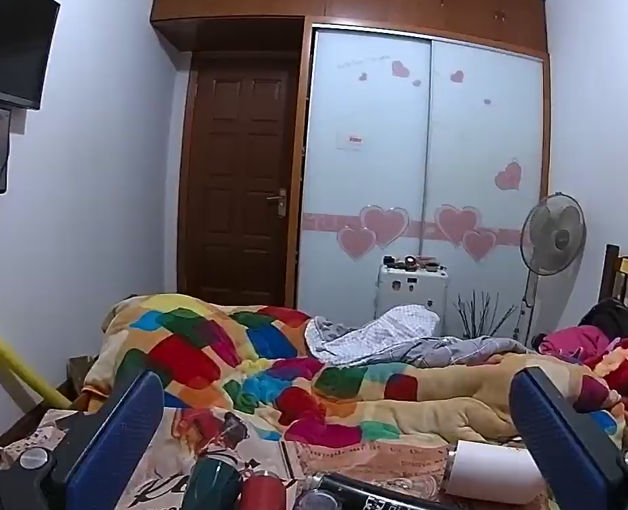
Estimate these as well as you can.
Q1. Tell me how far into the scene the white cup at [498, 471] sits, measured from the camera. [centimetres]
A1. Around 46.5 centimetres

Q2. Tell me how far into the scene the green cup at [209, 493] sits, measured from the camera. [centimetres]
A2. Around 44.6 centimetres

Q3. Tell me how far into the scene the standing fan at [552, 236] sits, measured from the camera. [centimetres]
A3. Around 181.2 centimetres

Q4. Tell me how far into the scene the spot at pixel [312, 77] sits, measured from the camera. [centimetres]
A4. Around 228.7 centimetres

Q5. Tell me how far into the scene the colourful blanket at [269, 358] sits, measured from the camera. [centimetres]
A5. Around 119.3 centimetres

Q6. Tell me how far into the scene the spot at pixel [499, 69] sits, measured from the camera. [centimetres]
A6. Around 221.4 centimetres

